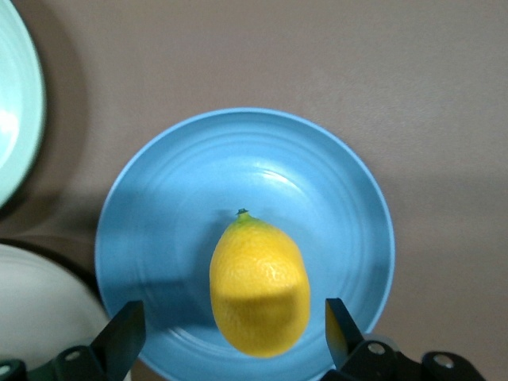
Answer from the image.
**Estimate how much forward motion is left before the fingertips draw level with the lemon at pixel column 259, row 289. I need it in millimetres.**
5 millimetres

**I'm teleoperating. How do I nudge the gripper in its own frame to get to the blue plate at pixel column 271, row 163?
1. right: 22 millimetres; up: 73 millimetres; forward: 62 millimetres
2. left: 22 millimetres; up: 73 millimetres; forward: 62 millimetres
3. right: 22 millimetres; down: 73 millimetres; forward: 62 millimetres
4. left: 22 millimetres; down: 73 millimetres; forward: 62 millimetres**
1

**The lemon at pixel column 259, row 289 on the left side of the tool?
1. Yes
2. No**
2

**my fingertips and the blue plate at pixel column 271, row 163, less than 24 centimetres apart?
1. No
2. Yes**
2

